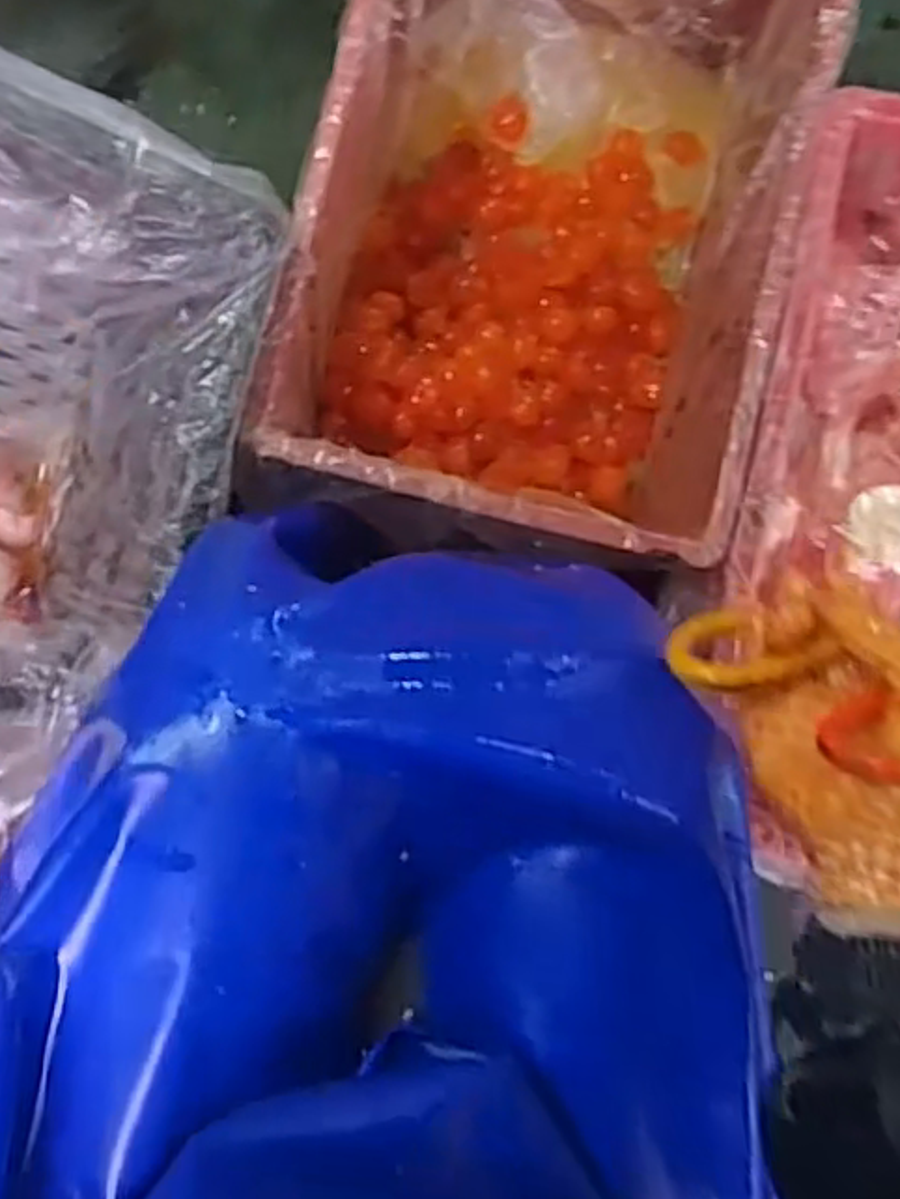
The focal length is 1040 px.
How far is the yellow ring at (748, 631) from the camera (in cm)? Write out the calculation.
Endpoints: (665, 649), (843, 650)
True size ≈ 7.9 cm
Apparent size = sqrt((843 - 665)^2 + (650 - 649)^2) = 178 px
Depth = focal length * true size / apparent size = 1040 * 7.9 / 178 = 46.2 cm
